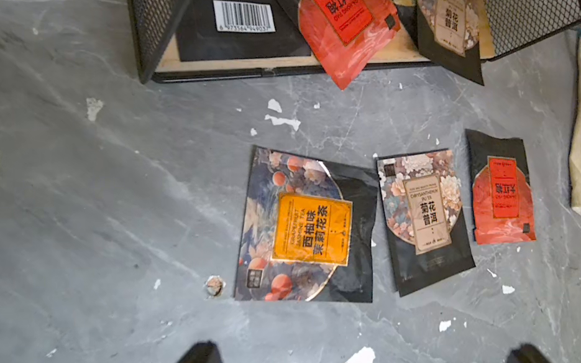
(1) Am I right that point (530, 99) is closer to the camera than point (182, 278), or not? (Y/N)
Solution: N
(2) At what distance from the camera does point (454, 352) appear?
Solution: approximately 0.309 m
(3) From where this photo was taken, how far away is point (317, 244)?
Solution: approximately 0.265 m
(4) At what distance from the camera does point (61, 220) appear?
Solution: approximately 0.213 m
